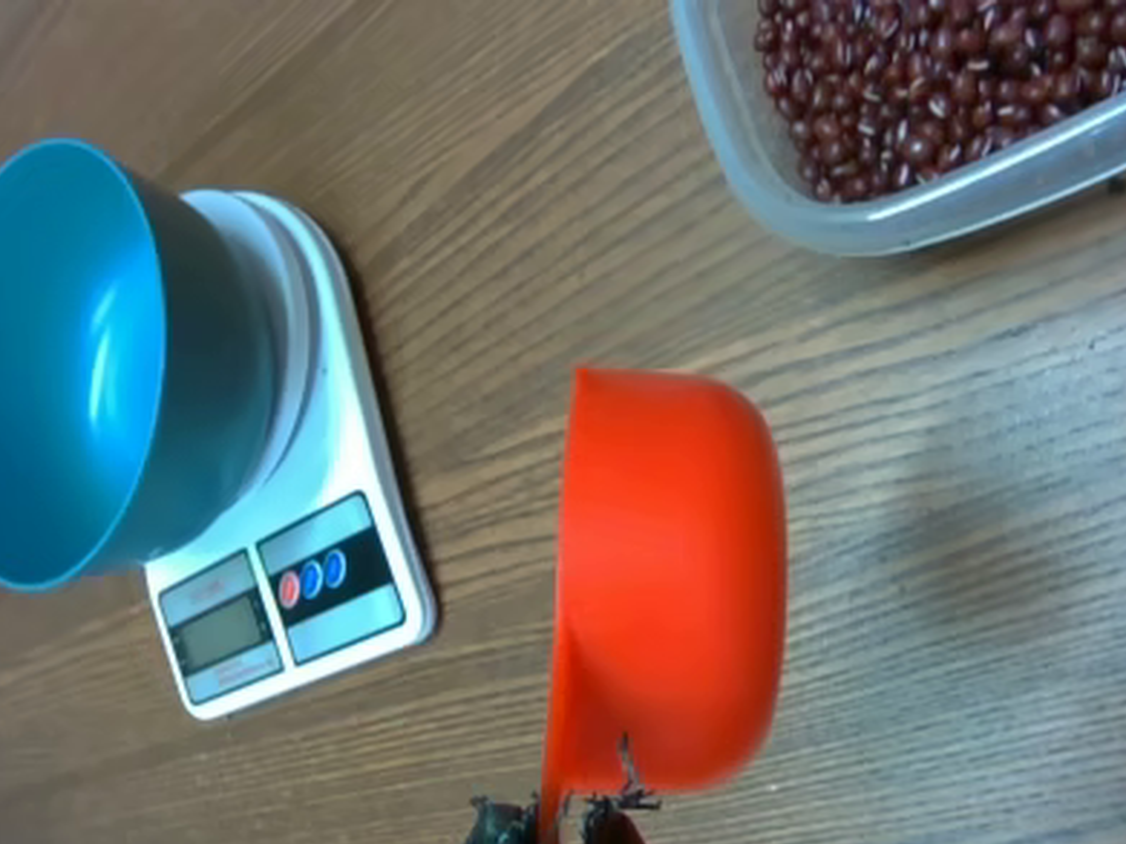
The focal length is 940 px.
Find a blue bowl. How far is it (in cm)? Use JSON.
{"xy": [99, 393], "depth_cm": 41.8}
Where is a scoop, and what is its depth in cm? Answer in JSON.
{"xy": [666, 580], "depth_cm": 10.2}
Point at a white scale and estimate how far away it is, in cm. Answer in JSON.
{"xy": [289, 594], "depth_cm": 38.9}
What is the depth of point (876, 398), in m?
0.281
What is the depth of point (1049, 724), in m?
0.252
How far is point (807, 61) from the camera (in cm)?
25.3
